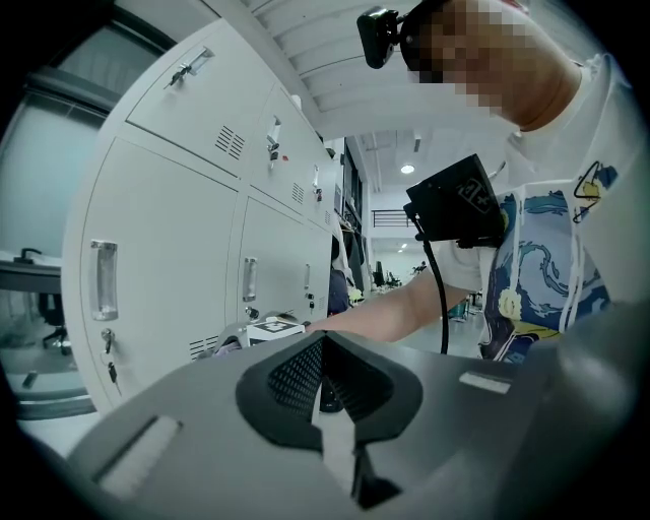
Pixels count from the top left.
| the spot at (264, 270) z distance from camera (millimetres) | 393 |
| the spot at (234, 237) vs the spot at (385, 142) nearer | spot at (234, 237) |
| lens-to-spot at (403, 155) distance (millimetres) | 4443 |
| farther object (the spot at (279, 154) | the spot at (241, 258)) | spot at (279, 154) |
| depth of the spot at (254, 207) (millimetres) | 351 |
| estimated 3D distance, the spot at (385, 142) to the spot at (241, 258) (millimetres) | 5738 |
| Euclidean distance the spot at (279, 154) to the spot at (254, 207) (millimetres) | 208 |
